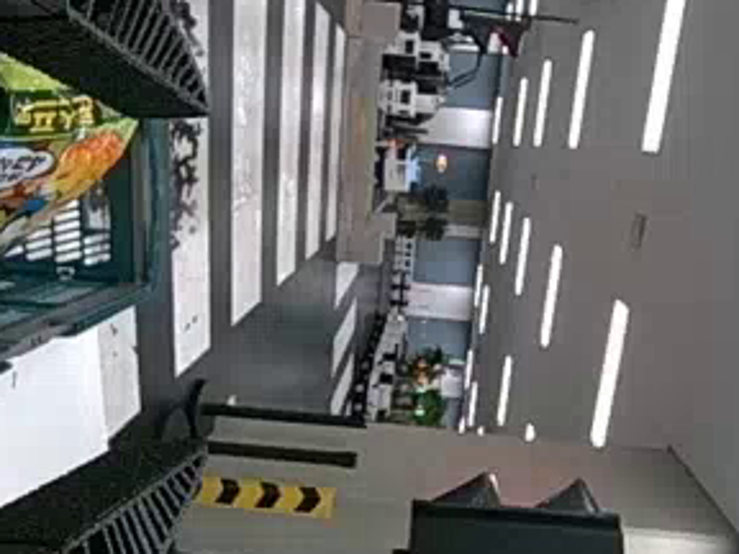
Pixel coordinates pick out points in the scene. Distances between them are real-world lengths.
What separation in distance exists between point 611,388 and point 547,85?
17.259 feet

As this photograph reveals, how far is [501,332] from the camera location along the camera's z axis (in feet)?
32.664

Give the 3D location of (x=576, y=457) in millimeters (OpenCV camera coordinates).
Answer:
(1170, 1026, 3047)

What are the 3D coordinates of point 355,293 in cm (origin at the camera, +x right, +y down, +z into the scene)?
(-19.9, 26.2, 877.8)

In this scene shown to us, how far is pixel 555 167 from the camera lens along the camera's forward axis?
275.48 inches

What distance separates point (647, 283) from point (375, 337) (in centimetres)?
827.6

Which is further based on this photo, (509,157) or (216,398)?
(509,157)

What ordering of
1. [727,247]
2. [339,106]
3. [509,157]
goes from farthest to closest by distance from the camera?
[509,157], [339,106], [727,247]

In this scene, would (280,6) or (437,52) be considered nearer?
(280,6)

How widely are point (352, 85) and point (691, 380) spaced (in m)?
5.158

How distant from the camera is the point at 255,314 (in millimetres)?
3856

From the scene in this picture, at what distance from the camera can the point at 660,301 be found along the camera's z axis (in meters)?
3.492

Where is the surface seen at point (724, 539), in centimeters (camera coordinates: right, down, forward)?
(162.6, 120.8, 238.8)

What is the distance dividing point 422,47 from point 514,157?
2.693 metres

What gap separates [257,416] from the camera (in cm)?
300.8

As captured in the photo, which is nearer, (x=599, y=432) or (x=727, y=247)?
(x=727, y=247)

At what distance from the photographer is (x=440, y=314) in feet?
49.157

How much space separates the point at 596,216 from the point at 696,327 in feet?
7.409

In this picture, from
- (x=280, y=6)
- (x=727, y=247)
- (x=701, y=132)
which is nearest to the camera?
(x=727, y=247)

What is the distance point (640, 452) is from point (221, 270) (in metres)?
2.619

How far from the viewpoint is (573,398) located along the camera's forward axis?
205.23 inches

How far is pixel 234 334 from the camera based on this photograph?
347.9 centimetres

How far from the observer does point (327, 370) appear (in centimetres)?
684.9
